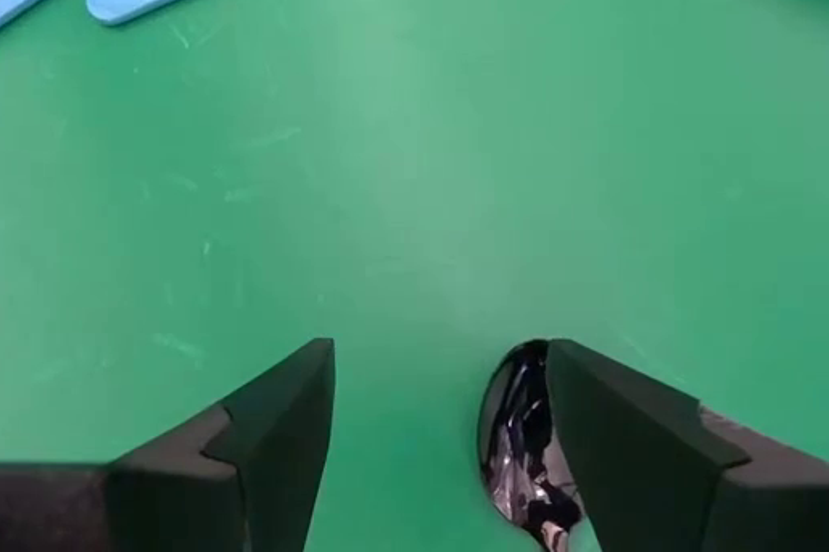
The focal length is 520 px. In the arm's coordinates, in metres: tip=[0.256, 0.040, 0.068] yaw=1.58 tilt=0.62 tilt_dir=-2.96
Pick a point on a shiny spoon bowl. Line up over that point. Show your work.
Shiny spoon bowl: pixel (522, 432)
Going straight down, the gripper lands at: (450, 372)
Error right in the picture ~ 0.022 m
Error up in the picture ~ -0.019 m
Picture right, in the arm's axes = (cos(yaw), sin(yaw)) = (cos(1.58), sin(1.58)) = (-0.009, 1.000)
Picture up, in the arm's axes = (-sin(yaw), cos(yaw)) = (-1.000, -0.009)
Move = error right * picture right + error up * picture up = 0.022 * (-0.009, 1.000) + (-0.019) * (-1.000, -0.009) = (0.019, 0.022) m
Goal = tip + move = (0.256, 0.040) + (0.019, 0.022) = (0.275, 0.062) m
Distance to move = sqrt(0.019**2 + 0.022**2) = 0.029 m
Lined up already (within 0.02 m)? 0.029 >= 0.02, so no
